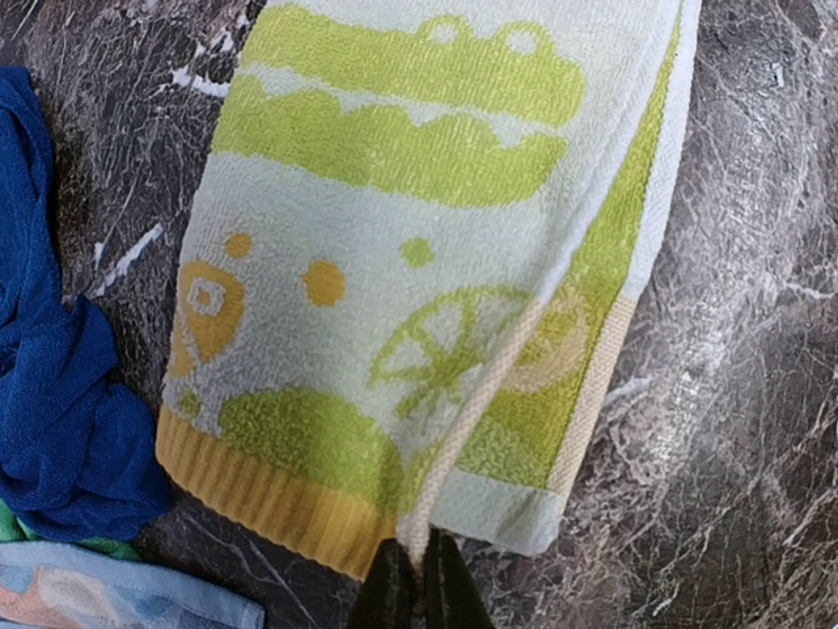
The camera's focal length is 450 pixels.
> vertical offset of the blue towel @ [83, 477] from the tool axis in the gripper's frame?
Down 35mm.
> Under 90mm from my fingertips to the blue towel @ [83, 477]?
Nope.
